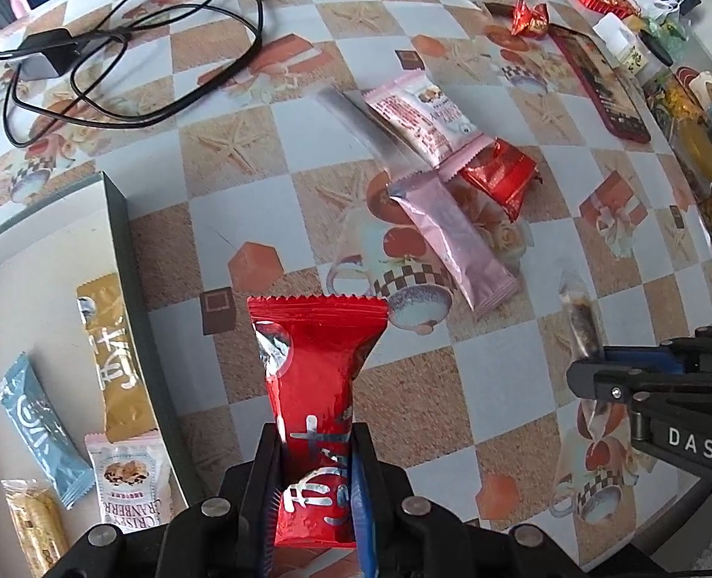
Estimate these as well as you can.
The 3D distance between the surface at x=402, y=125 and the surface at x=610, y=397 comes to 200 mm.
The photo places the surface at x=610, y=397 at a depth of 137 mm.
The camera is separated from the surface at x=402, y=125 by 234 mm.
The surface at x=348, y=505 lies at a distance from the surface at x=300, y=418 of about 31 mm.
